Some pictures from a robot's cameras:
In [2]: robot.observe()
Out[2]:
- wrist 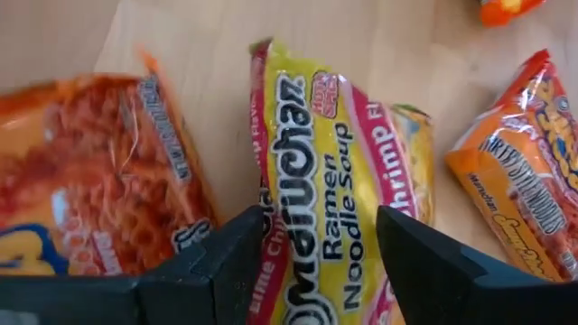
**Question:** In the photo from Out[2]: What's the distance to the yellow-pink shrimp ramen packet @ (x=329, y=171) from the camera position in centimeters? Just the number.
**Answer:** 10.3

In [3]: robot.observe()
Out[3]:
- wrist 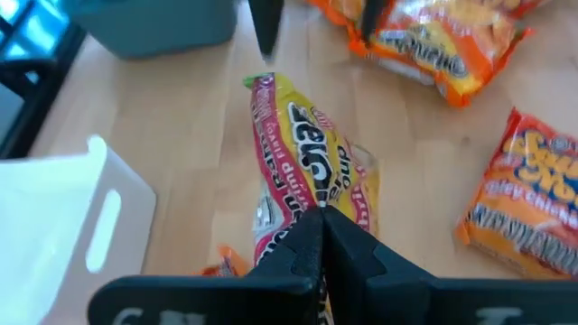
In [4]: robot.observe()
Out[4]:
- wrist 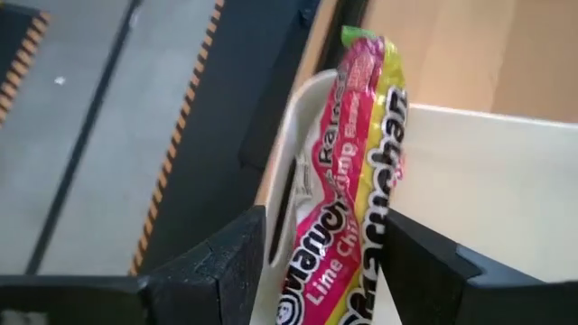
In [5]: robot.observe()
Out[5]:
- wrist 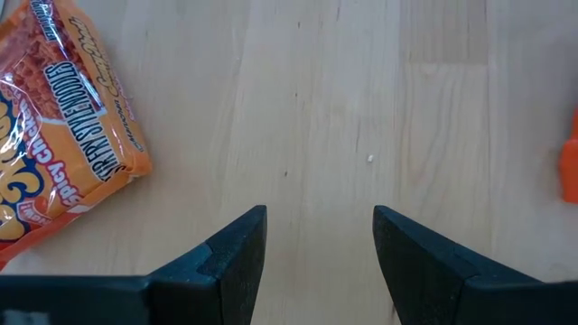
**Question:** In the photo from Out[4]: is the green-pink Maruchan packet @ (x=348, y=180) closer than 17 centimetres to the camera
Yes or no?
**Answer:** yes

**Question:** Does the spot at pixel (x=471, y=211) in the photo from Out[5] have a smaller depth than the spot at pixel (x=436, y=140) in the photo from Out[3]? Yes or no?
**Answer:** yes

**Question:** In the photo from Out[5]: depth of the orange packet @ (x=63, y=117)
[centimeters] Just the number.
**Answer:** 15.2

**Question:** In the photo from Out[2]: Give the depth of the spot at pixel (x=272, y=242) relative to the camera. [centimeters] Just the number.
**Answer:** 9.8

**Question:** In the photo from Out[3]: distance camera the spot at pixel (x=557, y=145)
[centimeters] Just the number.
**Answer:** 21.1

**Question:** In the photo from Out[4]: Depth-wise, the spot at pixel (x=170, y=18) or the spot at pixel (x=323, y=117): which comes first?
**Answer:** spot at pixel (x=323, y=117)

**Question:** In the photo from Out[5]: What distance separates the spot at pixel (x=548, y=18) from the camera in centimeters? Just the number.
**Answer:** 16.0

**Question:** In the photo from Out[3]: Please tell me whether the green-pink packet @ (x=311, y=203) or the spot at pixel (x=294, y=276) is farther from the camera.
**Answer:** green-pink packet @ (x=311, y=203)

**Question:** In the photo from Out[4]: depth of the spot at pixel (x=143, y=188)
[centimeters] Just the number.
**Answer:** 122.4

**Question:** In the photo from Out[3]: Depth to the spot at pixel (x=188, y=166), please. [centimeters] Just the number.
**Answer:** 30.0

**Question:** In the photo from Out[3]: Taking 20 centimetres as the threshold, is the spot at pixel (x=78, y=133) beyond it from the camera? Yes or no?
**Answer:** yes

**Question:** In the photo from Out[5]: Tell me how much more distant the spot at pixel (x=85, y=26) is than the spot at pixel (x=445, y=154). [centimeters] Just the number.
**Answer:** 3.1

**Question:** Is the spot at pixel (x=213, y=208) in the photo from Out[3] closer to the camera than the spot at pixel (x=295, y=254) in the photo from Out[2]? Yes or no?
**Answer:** no

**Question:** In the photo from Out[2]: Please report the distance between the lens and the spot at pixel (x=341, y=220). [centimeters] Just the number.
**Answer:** 10.0

